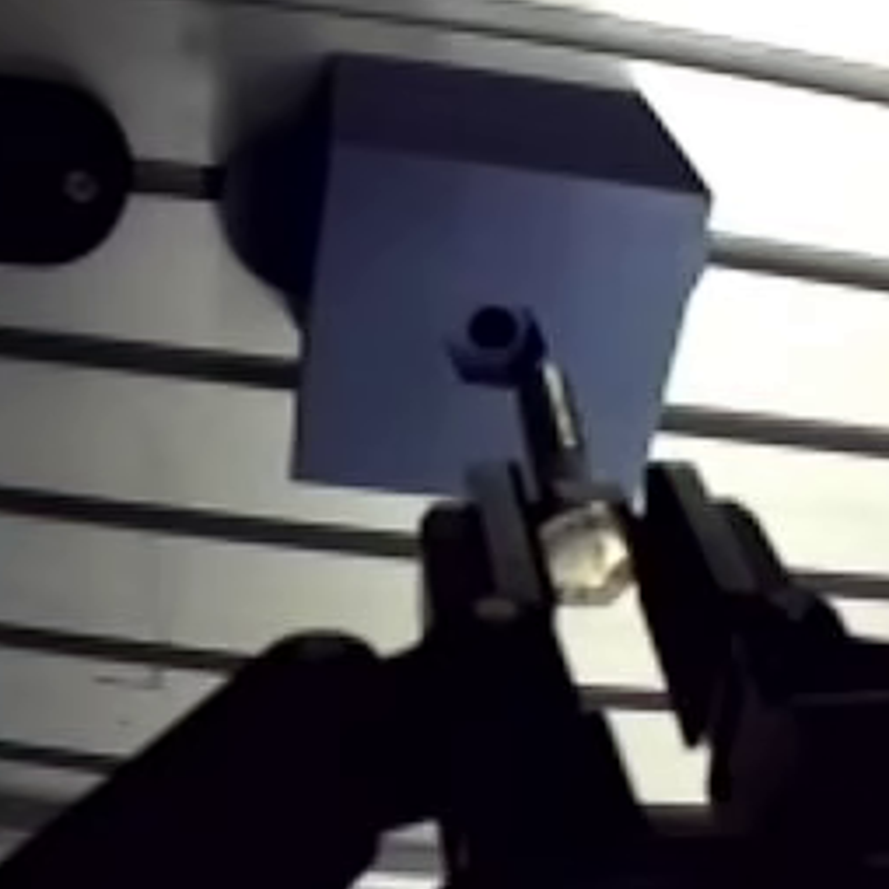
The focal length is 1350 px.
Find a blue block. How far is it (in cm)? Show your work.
Location: (512, 194)
Edges: (314, 270), (687, 295)
Size in the image = √((687 - 314)² + (295 - 270)²) = 374 px
True size ≈ 7.4 cm
Depth = focal length × true size / size in the image = 1350 × 7.4 / 374 = 26.7 cm
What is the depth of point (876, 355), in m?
0.345
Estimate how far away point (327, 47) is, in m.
0.307
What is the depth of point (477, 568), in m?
0.153
